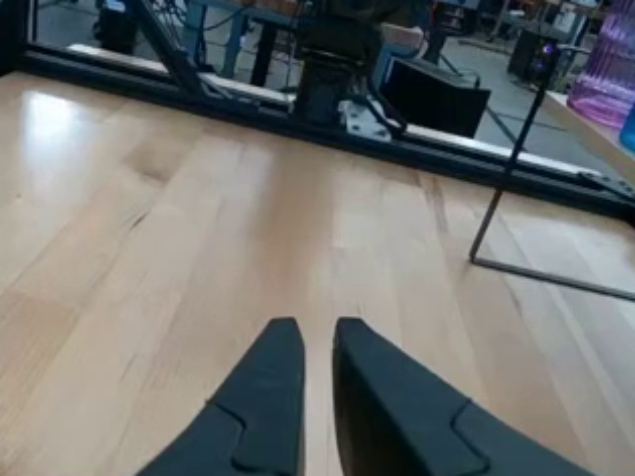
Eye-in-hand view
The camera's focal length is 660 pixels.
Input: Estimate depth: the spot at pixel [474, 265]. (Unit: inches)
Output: Depth: 22.0 inches.
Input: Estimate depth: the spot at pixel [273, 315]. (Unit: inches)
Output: Depth: 16.1 inches.
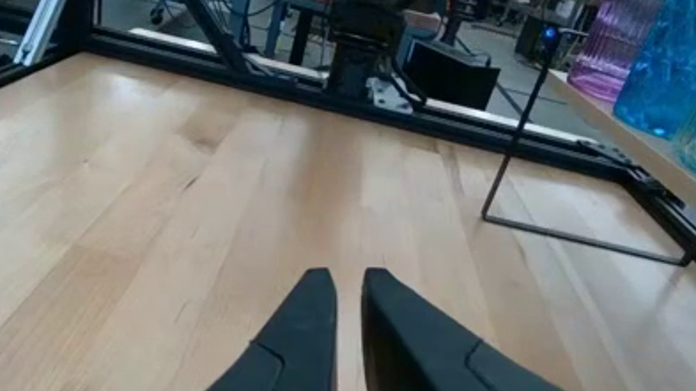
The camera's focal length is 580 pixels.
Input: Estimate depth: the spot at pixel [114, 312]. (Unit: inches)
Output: Depth: 12.2 inches.
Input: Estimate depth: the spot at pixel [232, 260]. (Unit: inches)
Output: Depth: 15.2 inches.
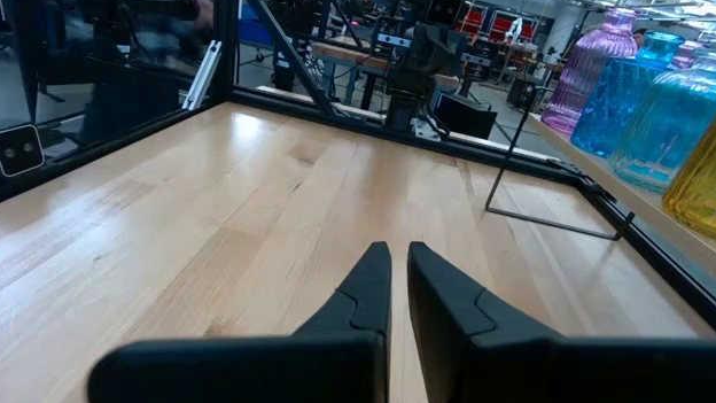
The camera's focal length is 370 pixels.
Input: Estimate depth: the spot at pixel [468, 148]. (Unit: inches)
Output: Depth: 29.0 inches.
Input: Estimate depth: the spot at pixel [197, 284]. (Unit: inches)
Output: Depth: 11.7 inches.
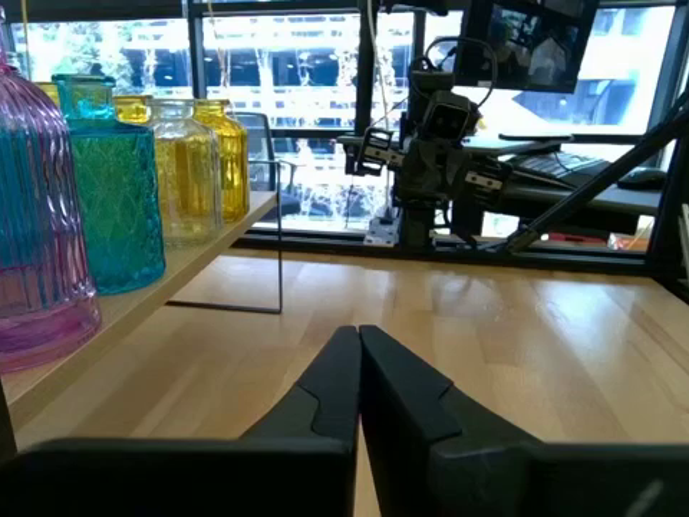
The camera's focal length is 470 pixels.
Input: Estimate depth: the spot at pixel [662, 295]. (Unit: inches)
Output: Depth: 25.6 inches.
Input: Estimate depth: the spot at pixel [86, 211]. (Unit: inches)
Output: Depth: 9.9 inches.
